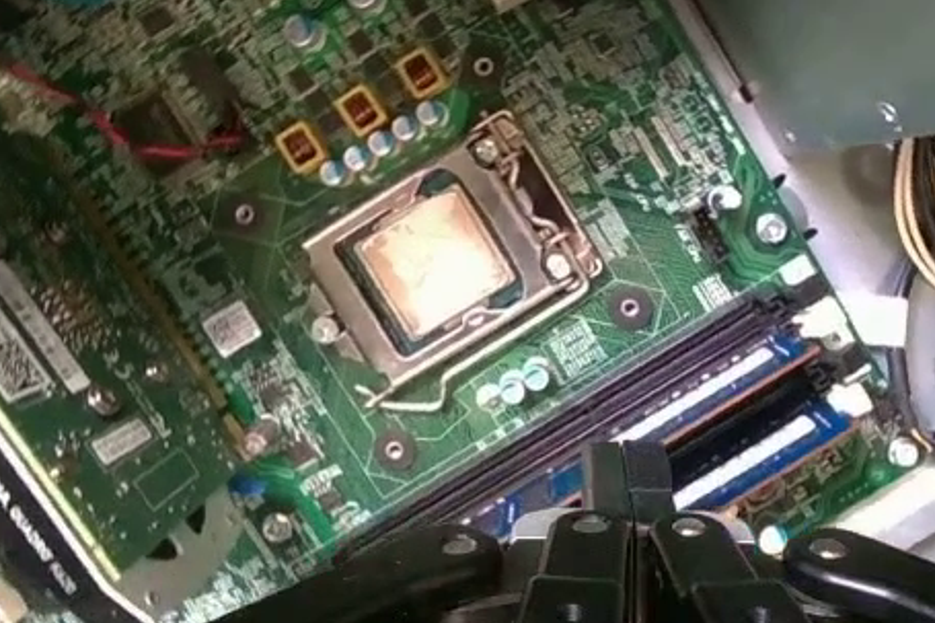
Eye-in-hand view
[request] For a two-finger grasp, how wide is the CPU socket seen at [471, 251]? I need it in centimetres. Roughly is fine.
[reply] 7
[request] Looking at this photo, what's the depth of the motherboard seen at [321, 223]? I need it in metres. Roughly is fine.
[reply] 0.22
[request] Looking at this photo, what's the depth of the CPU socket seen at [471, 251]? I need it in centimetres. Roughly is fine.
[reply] 21
